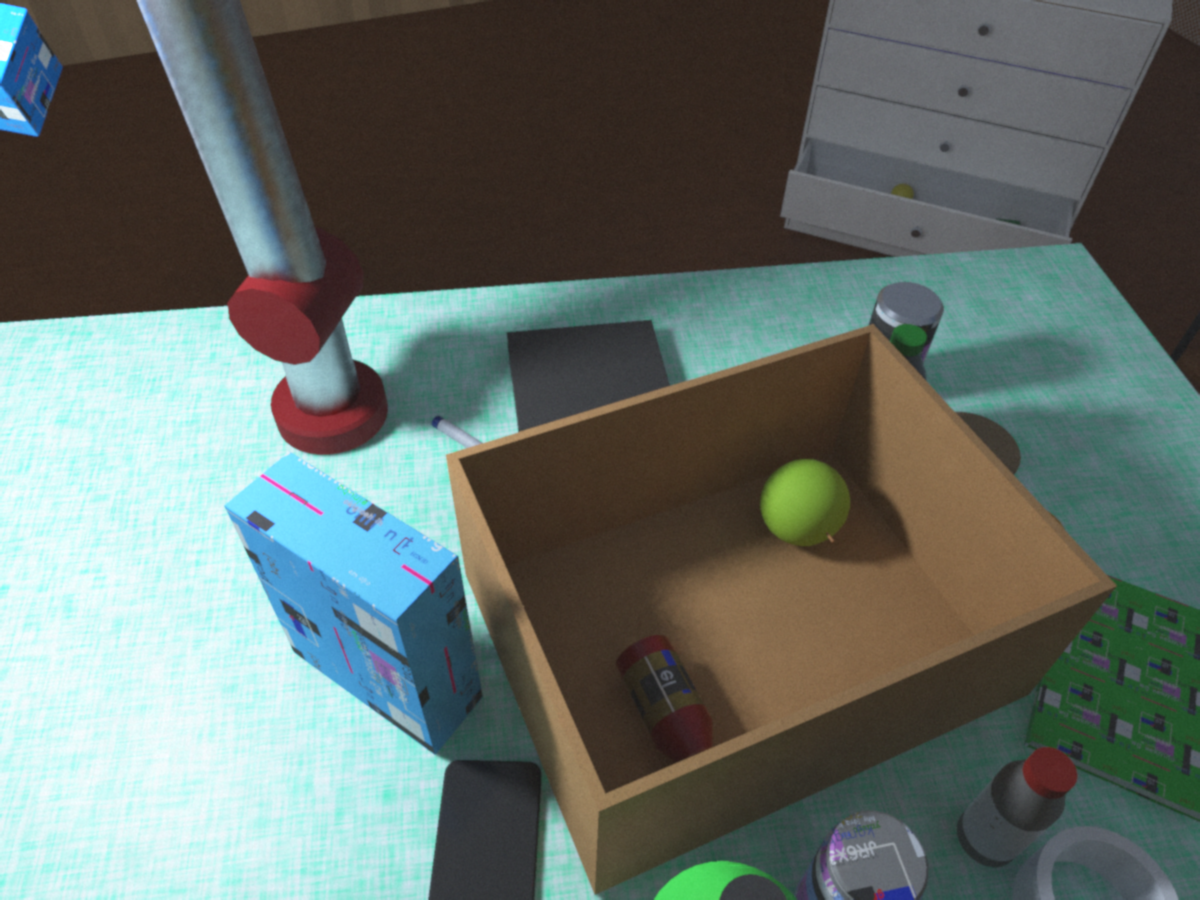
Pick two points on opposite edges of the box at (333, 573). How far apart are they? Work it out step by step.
True span ≈ 23.7 cm
Opposite edges: (231, 499), (479, 679)
Span in the image = sqrt((479 - 231)^2 + (679 - 499)^2) = 306 px
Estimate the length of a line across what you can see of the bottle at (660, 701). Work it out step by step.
True span ≈ 4.8 cm
Opposite edges: (639, 712), (693, 685)
Span in the image = sqrt((693 - 639)^2 + (712 - 685)^2) = 60 px
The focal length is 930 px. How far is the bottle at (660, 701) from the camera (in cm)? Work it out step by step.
Depth = focal length * true span / span in the image = 930 * 4.8 / 60 = 74.4 cm
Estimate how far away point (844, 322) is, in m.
1.092
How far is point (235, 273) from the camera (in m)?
2.601
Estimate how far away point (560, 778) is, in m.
0.660
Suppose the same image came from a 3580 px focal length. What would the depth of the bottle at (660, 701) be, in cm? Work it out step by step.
Depth = focal length * true span / span in the image = 3580 * 4.8 / 60 = 286.4 cm
